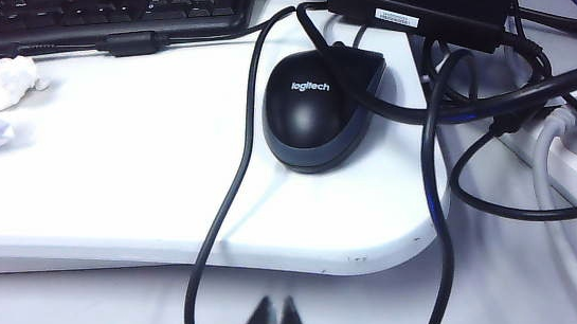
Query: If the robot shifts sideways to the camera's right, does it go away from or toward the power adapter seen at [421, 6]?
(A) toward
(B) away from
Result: (A)
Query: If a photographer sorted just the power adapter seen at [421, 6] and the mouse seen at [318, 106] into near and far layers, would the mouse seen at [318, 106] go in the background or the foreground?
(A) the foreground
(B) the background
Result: (A)
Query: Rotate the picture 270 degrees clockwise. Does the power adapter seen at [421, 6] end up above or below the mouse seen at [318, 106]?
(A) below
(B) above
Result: (B)
